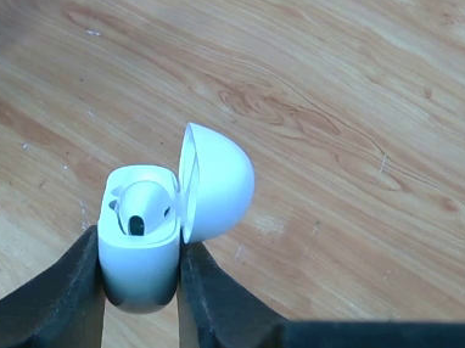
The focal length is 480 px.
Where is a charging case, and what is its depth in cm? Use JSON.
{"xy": [208, 198], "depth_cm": 10.8}
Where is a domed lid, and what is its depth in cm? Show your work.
Pixel: (217, 169)
Opposite edges: (216, 132), (216, 236)
Size in pixels = 236 - 132 = 104 px
True size: about 2.6 cm
Distance from the camera = focal length * true size / size in pixels = 480 * 2.6 / 104 = 12.0 cm
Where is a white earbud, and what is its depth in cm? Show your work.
Pixel: (144, 206)
Opposite edges: (118, 219), (168, 194)
Size in pixels = sqrt((168 - 118)^2 + (219 - 194)^2) = 56 px
True size: about 1.4 cm
Distance from the camera = focal length * true size / size in pixels = 480 * 1.4 / 56 = 12.0 cm
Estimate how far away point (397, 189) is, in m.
0.296
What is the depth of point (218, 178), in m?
0.110
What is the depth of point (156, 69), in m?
0.322
